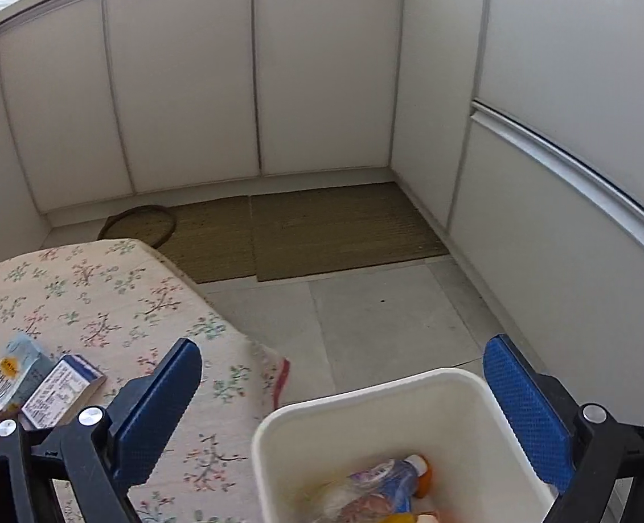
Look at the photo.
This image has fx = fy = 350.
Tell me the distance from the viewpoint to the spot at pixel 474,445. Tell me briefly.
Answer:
It's about 0.304 m away.
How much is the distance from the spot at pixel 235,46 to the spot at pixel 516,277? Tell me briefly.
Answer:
Roughly 0.822 m in a straight line.
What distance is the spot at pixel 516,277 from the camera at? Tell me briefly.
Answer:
Around 0.544 m.
